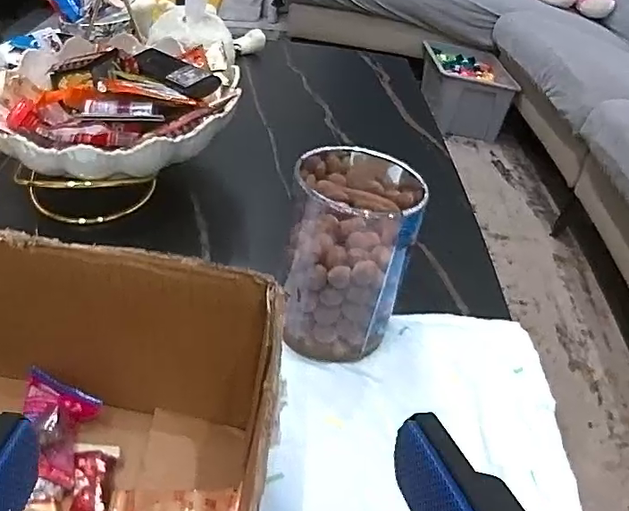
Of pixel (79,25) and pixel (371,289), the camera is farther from pixel (79,25).
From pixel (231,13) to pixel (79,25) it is 5.8 feet.
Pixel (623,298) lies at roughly 4.0 feet from the camera.
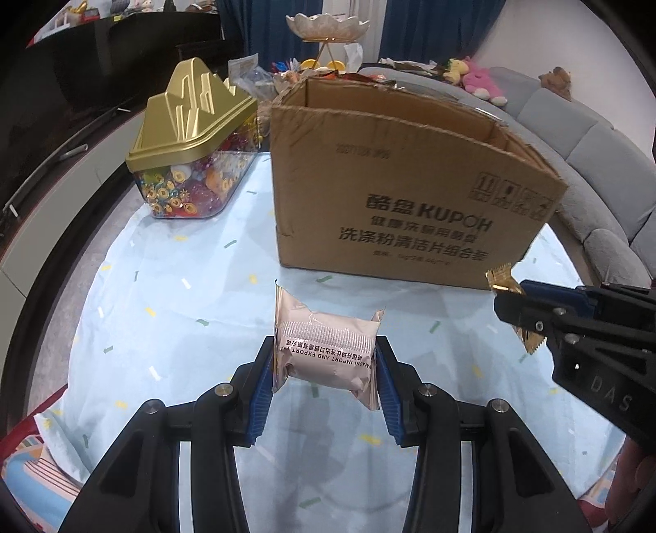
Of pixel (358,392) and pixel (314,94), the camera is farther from pixel (314,94).
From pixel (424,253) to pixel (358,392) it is 0.5 feet.
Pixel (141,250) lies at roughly 0.8 feet from the camera.
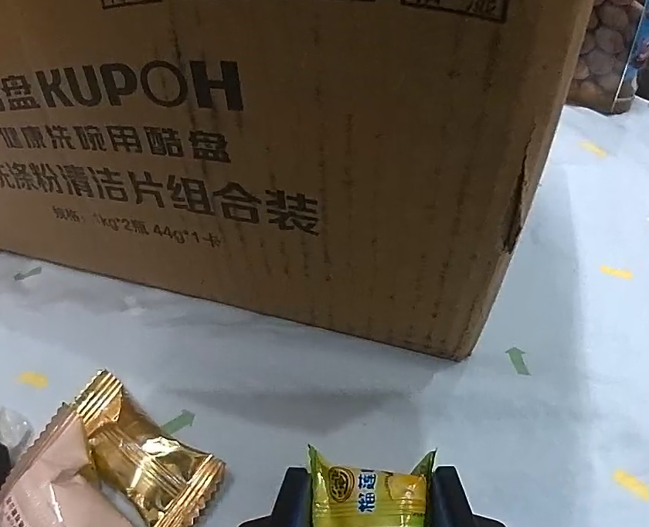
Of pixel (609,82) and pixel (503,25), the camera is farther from pixel (609,82).
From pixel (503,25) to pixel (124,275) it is 0.5 feet.
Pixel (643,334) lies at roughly 0.5 feet from the camera.
